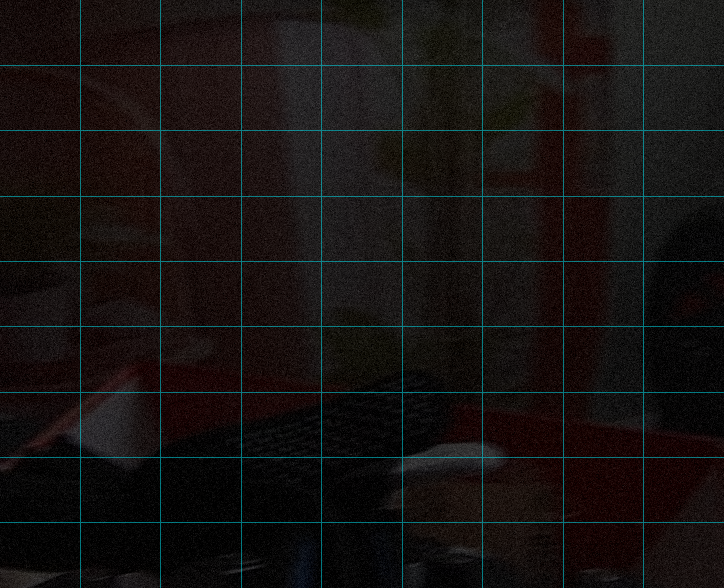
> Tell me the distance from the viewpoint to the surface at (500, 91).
724mm
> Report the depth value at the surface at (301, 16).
655mm
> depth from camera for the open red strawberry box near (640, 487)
272mm
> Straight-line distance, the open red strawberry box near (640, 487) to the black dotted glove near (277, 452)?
202mm
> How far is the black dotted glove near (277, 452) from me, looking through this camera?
137mm
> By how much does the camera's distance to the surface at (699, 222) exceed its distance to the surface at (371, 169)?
232mm
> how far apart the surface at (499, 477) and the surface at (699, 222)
835mm
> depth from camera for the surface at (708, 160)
1164mm
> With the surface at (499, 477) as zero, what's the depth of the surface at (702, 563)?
-78mm
